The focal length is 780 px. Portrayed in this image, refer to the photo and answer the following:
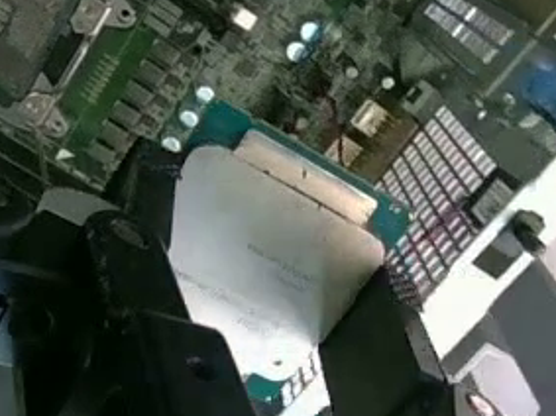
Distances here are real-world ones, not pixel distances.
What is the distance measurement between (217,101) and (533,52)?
120 millimetres

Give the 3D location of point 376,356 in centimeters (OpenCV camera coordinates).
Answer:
(1.8, 2.7, 14.2)

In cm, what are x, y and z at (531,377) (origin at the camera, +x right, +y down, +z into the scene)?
(9.5, 6.4, 29.6)

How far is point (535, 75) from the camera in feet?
0.738

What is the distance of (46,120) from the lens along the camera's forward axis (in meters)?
0.334

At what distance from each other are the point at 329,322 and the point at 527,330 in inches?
7.29

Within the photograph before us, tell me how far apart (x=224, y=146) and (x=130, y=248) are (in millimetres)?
38

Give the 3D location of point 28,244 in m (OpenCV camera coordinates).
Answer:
(-0.035, 0.005, 0.108)

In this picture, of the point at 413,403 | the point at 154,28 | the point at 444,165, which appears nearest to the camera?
the point at 413,403

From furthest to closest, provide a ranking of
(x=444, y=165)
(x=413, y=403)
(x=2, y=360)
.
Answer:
(x=444, y=165)
(x=413, y=403)
(x=2, y=360)

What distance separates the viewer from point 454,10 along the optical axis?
0.290 metres

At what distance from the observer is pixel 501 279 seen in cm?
20.8

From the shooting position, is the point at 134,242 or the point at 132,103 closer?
the point at 134,242

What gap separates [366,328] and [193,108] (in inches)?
8.12

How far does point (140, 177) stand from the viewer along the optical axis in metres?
0.137

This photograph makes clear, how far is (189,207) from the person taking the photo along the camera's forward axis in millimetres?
144

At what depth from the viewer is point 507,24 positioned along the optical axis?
0.804ft

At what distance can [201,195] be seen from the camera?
14.4 cm

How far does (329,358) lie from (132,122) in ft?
0.666

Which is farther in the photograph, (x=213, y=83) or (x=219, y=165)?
(x=213, y=83)

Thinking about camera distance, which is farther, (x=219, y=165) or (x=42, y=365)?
(x=219, y=165)

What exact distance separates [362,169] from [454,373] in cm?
11.5

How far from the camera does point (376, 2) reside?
12.88 inches
